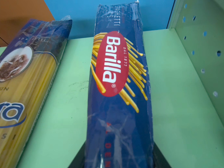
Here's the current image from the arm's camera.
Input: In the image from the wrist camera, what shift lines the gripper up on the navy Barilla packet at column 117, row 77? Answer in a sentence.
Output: Getting the TCP in line with the navy Barilla packet at column 117, row 77 takes 0.1 inches left and 2.0 inches up.
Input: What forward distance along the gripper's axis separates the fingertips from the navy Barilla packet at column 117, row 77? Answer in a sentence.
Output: Depth-wise, along the approach, the navy Barilla packet at column 117, row 77 lies in front of the fingers by 0.4 inches.
